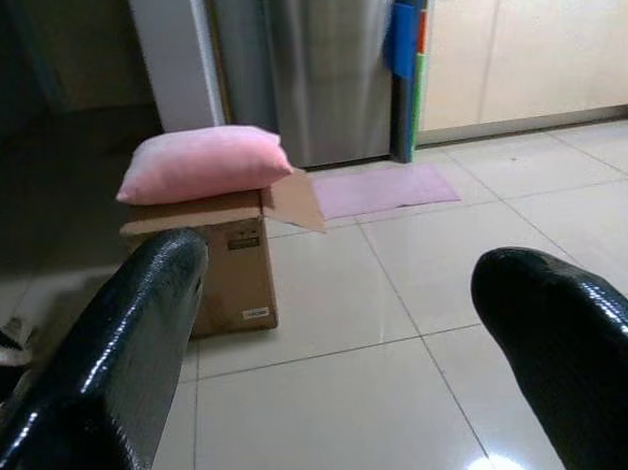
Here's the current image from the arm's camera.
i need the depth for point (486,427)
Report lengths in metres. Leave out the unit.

0.865

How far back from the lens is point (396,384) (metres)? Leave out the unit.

0.957

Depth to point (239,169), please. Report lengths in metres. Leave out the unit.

0.959

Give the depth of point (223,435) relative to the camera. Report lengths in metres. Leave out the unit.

0.891

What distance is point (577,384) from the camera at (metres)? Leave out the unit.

0.071

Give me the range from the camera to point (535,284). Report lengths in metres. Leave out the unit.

0.082

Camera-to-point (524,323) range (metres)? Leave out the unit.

0.085

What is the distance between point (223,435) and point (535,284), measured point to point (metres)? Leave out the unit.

0.932

